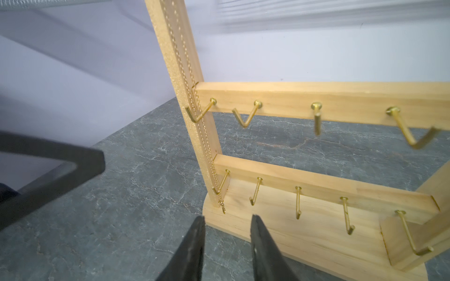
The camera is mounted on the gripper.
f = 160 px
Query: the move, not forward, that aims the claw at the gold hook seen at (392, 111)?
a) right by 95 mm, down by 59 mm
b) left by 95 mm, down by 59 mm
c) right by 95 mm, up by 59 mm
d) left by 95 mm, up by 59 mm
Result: c
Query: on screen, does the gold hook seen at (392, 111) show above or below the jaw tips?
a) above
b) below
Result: a
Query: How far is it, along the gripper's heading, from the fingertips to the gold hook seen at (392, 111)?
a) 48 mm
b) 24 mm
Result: b
